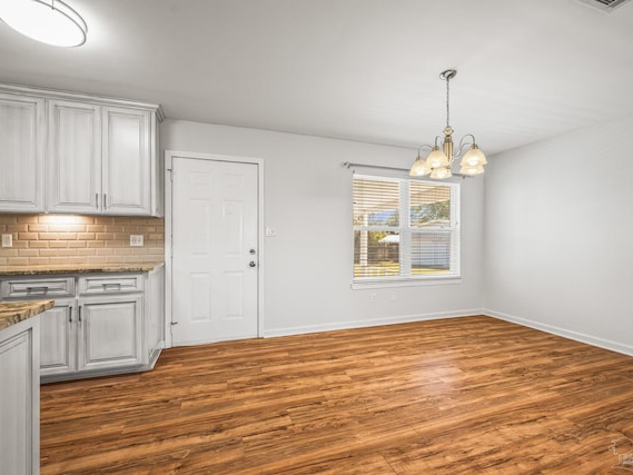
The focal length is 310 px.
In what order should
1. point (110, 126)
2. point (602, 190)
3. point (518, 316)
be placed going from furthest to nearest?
point (518, 316) > point (602, 190) > point (110, 126)

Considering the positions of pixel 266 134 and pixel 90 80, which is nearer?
pixel 90 80

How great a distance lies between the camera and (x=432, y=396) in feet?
7.70

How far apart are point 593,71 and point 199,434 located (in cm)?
390

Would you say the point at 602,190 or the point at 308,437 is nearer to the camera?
the point at 308,437

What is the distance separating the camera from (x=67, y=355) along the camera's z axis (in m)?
2.55

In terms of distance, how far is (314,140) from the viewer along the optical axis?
158 inches

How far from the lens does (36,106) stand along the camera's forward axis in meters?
2.72

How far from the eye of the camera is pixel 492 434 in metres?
1.90

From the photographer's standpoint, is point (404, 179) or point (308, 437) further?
point (404, 179)

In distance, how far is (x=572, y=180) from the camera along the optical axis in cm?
379

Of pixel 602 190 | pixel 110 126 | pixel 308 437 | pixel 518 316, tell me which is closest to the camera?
pixel 308 437

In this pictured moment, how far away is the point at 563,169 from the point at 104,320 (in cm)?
533

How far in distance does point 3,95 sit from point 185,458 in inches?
130

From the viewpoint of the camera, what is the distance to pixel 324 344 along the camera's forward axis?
11.6 feet

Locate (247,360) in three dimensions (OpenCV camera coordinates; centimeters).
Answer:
(-68, 122, 304)

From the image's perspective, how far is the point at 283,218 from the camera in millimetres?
3861

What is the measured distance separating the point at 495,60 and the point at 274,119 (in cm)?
215

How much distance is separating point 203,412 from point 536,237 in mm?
4469

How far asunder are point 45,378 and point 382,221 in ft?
13.0

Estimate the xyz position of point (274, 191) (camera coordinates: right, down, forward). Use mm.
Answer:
(-526, -567, 3817)

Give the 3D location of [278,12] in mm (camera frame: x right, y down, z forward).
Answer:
(-228, -1357, 1854)

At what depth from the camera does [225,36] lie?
207 centimetres
